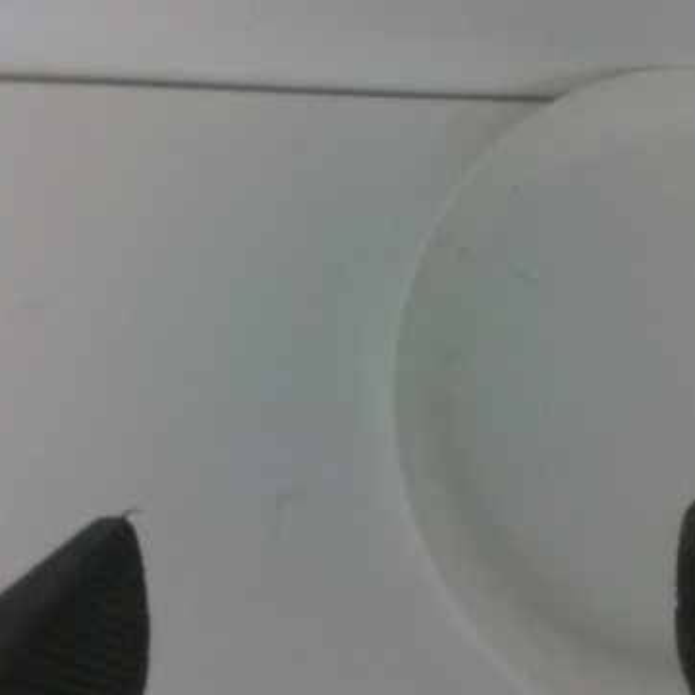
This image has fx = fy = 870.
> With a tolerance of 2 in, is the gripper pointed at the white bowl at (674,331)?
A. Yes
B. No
B
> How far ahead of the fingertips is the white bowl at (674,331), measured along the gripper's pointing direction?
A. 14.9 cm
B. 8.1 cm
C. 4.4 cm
A
